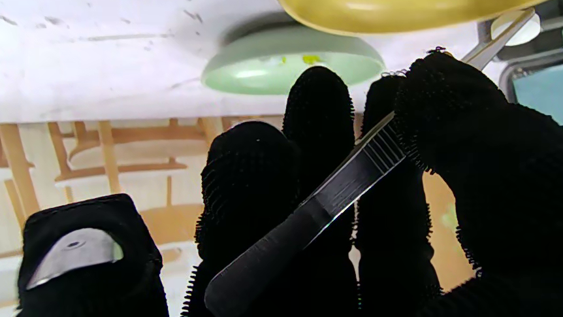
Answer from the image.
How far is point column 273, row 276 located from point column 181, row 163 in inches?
Best guess: 17.4 in.
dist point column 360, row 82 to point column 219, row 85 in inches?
Around 3.4 in, point to point.
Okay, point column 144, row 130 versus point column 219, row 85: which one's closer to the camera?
Point column 219, row 85 is closest.
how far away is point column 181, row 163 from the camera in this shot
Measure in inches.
20.2 in from the camera.
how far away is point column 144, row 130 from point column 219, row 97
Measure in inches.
It's about 8.0 in.
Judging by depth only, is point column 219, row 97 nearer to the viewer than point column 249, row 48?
no
